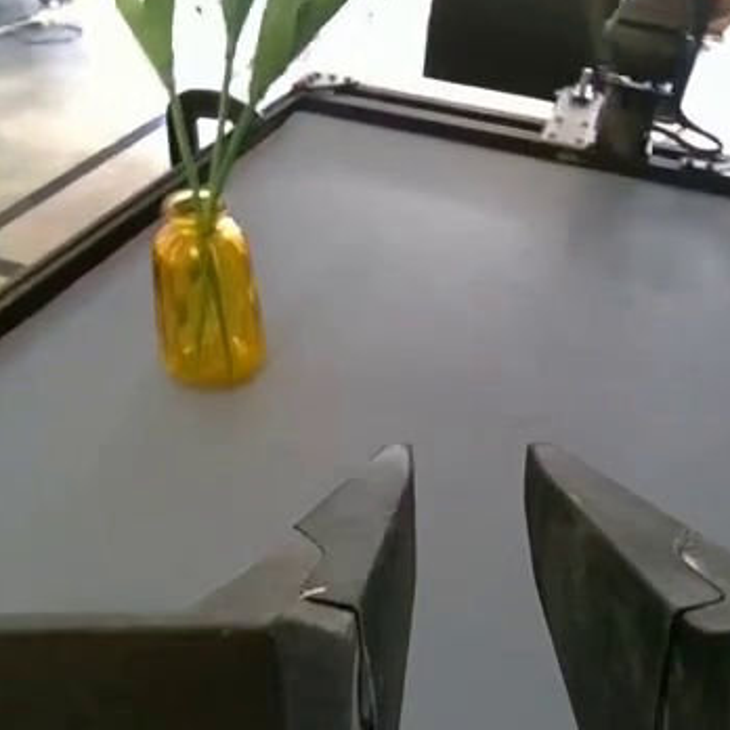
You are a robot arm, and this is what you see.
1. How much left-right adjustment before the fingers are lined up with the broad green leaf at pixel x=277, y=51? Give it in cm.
left: 6.9
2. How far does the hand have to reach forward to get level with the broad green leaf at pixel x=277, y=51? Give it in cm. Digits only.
23.6
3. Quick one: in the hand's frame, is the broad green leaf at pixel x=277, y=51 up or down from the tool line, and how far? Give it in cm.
up: 8.1
